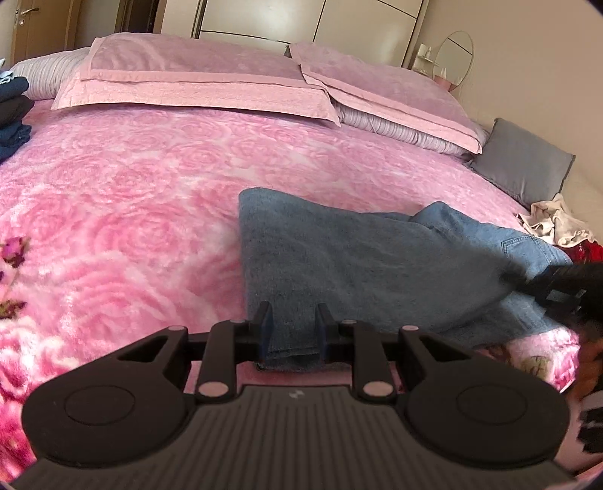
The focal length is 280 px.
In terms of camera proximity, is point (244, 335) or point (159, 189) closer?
point (244, 335)

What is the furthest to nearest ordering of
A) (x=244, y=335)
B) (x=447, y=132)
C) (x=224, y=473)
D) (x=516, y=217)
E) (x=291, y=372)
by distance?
(x=447, y=132)
(x=516, y=217)
(x=291, y=372)
(x=244, y=335)
(x=224, y=473)

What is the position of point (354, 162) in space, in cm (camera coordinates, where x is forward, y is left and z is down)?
(60.0, -12.9, -17.6)

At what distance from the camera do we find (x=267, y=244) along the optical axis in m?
0.244

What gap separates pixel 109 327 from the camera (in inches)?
6.31

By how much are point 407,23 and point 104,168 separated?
2.635m

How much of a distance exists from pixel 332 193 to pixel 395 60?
2.364 m

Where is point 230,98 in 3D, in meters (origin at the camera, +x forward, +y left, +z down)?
(0.613, 0.161, -0.348)

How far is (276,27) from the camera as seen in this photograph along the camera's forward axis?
1685 mm

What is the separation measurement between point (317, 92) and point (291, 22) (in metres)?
1.632

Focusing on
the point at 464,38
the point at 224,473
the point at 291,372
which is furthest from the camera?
the point at 464,38

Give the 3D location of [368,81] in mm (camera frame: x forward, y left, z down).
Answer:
(759, -227, -500)

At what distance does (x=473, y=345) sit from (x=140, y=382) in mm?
265

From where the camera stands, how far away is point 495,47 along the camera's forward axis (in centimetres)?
114.2

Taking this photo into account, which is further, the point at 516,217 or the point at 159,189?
the point at 516,217

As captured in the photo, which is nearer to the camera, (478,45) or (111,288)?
(111,288)

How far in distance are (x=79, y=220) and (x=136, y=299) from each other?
0.134 m

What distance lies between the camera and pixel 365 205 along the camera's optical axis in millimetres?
433

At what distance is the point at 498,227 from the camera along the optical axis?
41.6 centimetres

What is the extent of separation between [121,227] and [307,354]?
0.217m

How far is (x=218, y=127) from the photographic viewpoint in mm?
557

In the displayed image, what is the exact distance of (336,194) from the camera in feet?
1.429

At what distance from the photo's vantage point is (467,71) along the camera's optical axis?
1.415 m
